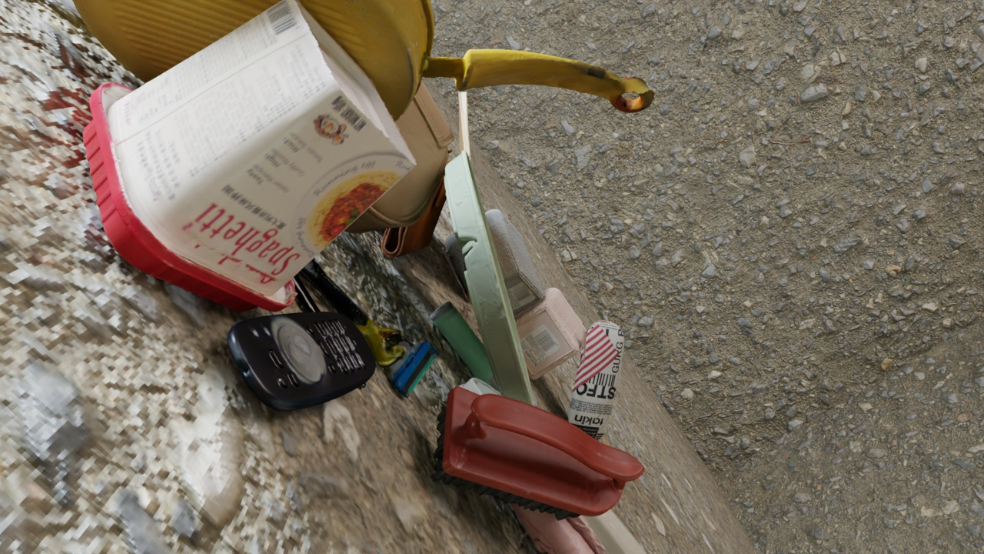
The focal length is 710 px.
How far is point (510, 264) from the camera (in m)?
0.892
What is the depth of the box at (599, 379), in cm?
94.8
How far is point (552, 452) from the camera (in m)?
0.452
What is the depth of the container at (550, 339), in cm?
95.5
